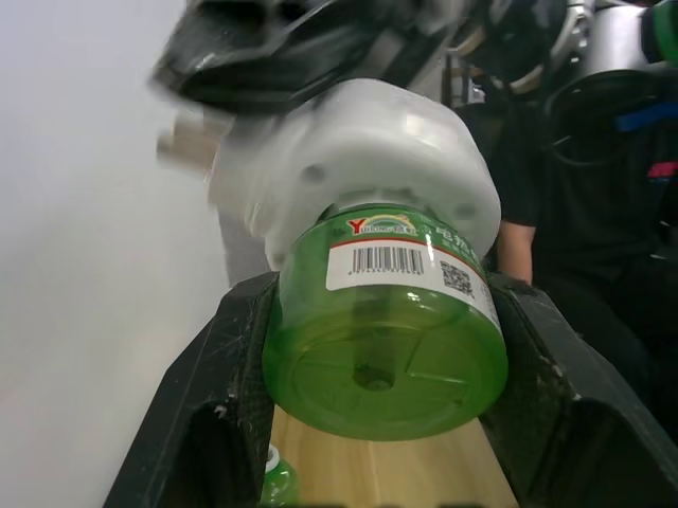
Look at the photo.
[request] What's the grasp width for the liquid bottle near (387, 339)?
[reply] 3.7 cm.
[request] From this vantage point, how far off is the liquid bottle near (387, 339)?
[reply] 6.4 cm.
